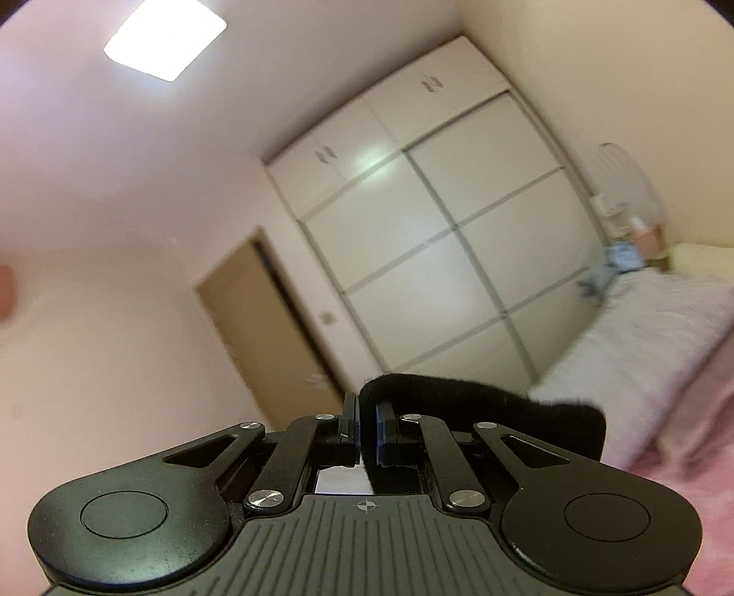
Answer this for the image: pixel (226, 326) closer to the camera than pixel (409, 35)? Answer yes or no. No
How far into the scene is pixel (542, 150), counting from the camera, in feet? 5.4 feet
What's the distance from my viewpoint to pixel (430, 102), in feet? 6.3 feet
